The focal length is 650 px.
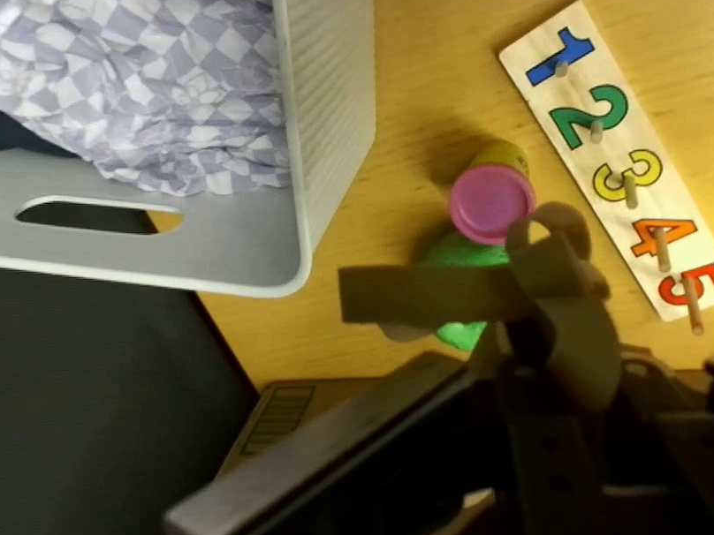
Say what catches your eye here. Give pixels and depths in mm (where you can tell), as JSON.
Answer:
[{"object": "numbered peg board", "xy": [621, 164], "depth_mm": 384}, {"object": "bands", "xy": [423, 296]}, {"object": "pink-lidded tub", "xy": [493, 205], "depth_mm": 375}]

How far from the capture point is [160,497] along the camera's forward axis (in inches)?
20.94

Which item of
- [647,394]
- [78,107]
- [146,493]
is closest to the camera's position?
[647,394]

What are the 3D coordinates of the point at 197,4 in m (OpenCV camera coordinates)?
(-0.078, -0.130, 0.336)

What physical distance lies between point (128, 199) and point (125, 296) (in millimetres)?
160

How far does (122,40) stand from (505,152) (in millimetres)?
217

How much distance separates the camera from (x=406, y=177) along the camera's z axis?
17.37 inches

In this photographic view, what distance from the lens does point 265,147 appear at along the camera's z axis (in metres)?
0.383

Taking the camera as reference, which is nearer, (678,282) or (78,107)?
(78,107)

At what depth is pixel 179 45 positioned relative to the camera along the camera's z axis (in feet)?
1.132

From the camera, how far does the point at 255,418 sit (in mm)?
541

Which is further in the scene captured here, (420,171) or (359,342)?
(359,342)

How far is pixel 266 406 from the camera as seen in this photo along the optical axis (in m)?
0.552

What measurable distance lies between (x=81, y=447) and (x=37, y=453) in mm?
33

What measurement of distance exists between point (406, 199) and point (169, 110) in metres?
0.162

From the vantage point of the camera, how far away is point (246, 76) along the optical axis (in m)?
0.354

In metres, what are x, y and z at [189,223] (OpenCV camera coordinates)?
(-0.091, -0.024, 0.372)

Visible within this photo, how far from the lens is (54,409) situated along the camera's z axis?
0.471m
